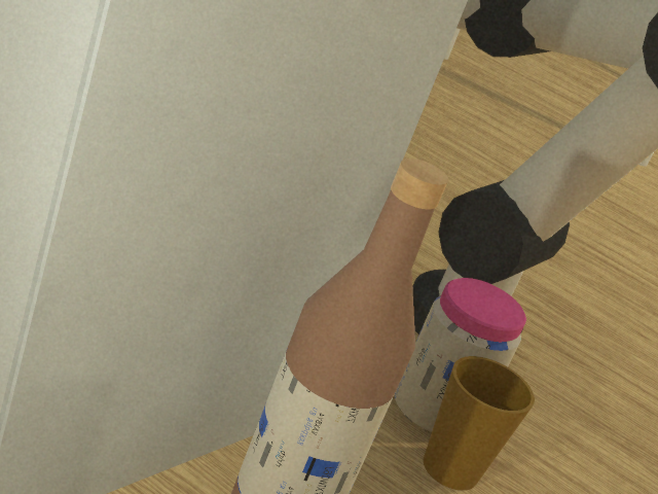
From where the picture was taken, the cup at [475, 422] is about 34.0 inches away.
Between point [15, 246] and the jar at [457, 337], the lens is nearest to point [15, 246].
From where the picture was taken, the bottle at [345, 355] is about 26.6 inches away.
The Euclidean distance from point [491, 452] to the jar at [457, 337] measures 3.8 inches.
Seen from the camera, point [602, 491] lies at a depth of 38.2 inches.
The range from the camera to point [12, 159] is 23.5 inches.
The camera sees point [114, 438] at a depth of 29.2 inches.
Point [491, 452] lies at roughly 34.8 inches from the camera.
